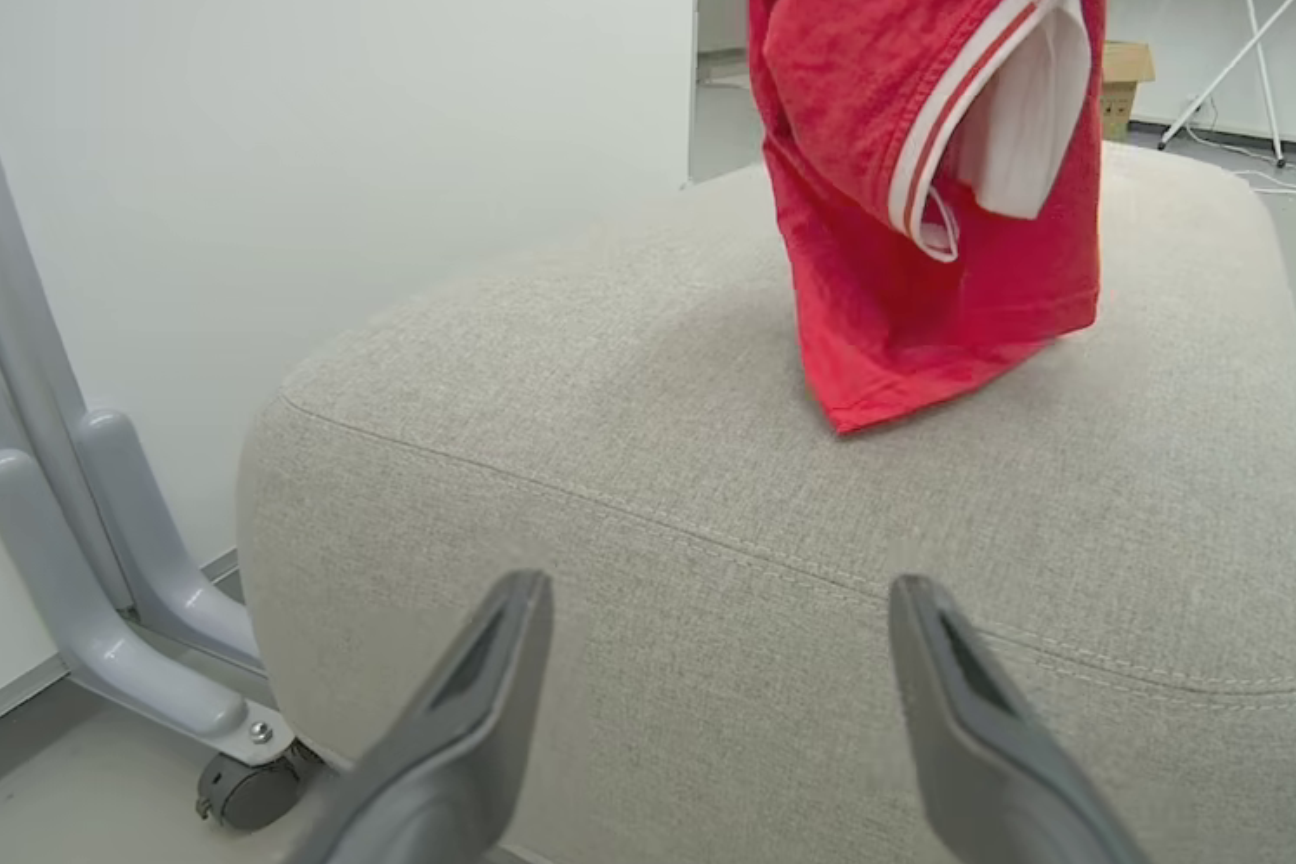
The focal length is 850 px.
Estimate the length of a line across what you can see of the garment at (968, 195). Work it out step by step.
Real size: about 13.2 cm
Edges: (774, 195), (1097, 195)
Apparent size = 1097 - 774 = 323 px
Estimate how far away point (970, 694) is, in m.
0.086
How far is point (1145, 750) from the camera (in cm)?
28.8
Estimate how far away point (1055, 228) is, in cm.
35.4
